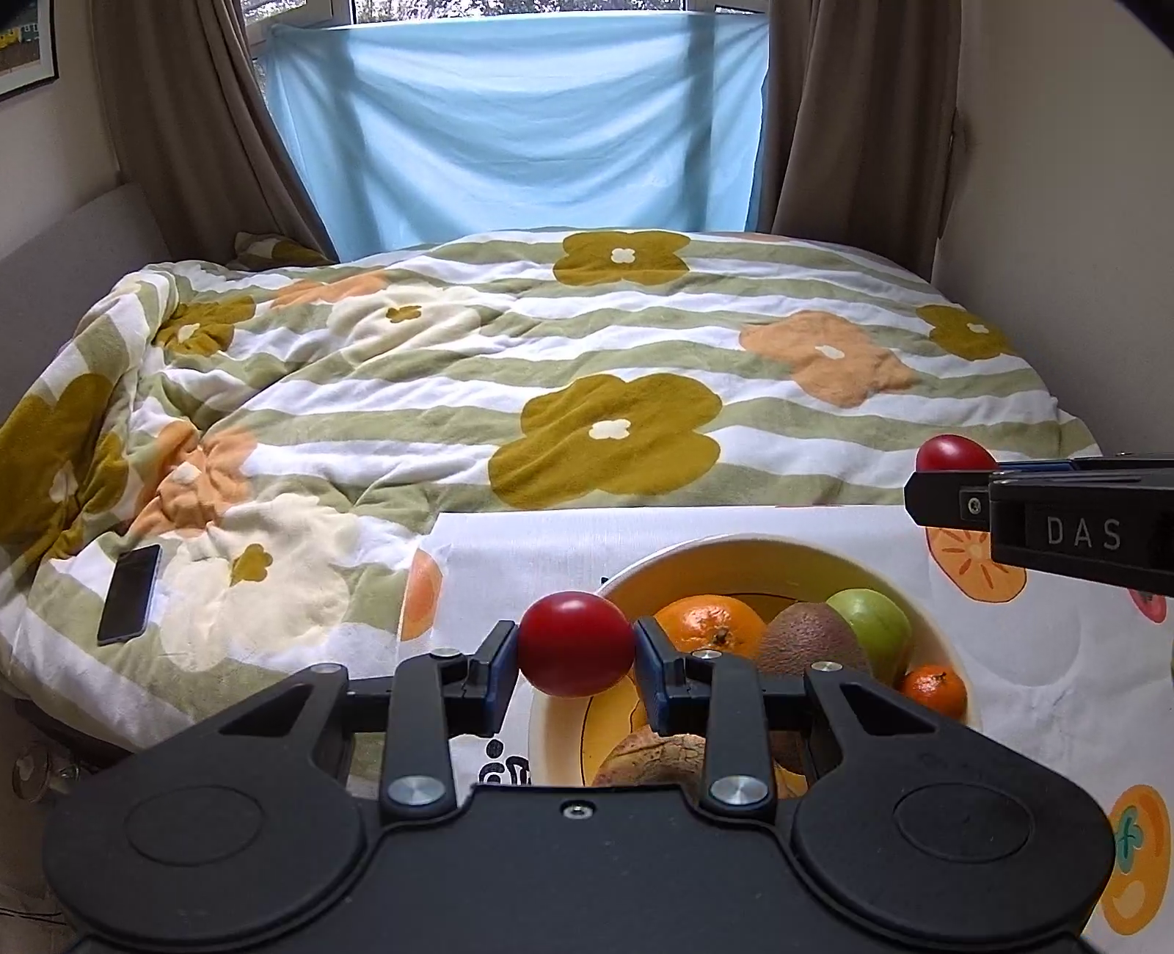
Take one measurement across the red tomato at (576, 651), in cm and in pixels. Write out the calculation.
Physical size: about 2.8 cm
Endpoints: (576, 591), (576, 697)
Apparent size = 697 - 591 = 106 px
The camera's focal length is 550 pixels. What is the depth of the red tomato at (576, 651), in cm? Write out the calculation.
Depth = focal length * physical size / apparent size = 550 * 2.8 / 106 = 14.5 cm
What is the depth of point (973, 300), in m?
1.055
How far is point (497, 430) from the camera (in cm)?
68.0
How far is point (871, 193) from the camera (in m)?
1.122
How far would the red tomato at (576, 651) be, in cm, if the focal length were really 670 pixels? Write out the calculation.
Depth = focal length * physical size / apparent size = 670 * 2.8 / 106 = 17.7 cm
